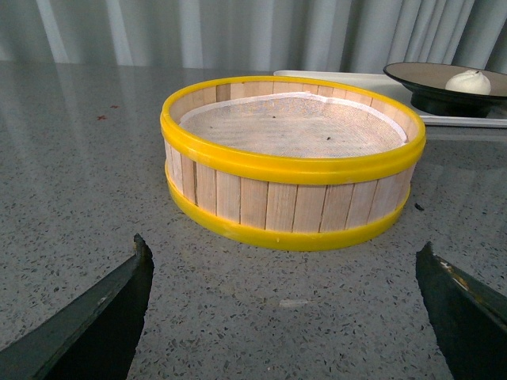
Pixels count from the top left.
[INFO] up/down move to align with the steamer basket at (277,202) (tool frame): 3.3 cm down
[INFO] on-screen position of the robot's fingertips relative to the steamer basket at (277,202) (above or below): below
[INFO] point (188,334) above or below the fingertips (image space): below
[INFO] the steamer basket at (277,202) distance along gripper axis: 9.0 cm
